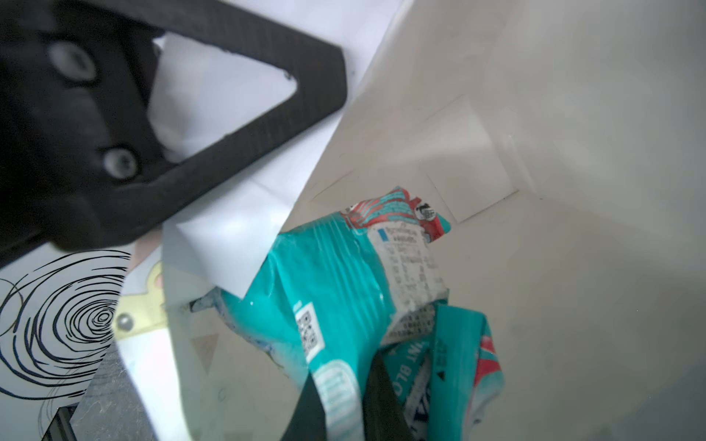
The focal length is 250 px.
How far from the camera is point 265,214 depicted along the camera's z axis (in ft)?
0.292

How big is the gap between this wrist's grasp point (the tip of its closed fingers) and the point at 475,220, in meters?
0.239

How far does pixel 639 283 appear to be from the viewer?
194 millimetres

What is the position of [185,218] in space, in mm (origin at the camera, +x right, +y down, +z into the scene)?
(-55, 0, 85)

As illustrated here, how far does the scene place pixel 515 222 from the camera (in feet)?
0.846

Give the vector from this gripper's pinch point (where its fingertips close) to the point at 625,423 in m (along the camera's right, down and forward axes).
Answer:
(0.192, 0.081, 0.075)

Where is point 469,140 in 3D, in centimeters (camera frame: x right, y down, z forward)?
(15.6, -9.3, 31.1)

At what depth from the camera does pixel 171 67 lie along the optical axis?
7.1 centimetres

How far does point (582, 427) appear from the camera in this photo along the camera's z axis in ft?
0.587

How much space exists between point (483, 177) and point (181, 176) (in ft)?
1.011

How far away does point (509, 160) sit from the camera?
0.283 m

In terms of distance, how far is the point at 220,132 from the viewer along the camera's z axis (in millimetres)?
77

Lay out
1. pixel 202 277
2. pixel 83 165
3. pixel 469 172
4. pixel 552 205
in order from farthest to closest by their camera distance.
pixel 469 172 → pixel 552 205 → pixel 202 277 → pixel 83 165

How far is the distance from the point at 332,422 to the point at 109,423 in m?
0.661

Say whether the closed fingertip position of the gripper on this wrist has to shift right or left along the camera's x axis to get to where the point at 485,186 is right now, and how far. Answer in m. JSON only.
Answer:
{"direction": "right", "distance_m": 0.162}

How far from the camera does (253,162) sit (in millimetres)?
75

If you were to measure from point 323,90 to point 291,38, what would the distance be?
1.4cm

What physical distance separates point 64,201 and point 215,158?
0.117 feet

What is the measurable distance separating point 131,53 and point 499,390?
13.5cm

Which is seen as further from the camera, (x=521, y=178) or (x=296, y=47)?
(x=521, y=178)

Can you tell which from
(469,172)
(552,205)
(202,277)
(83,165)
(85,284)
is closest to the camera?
(83,165)

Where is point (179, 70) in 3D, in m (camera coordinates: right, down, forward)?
(-0.049, -0.040, 0.072)

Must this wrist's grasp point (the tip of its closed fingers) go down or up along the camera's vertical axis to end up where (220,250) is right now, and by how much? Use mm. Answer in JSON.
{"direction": "up", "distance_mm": 40}

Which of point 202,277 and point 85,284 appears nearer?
point 202,277

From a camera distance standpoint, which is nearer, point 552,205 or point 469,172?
point 552,205

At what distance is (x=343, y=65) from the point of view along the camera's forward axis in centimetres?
7.2

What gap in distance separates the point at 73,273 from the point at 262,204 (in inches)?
30.80
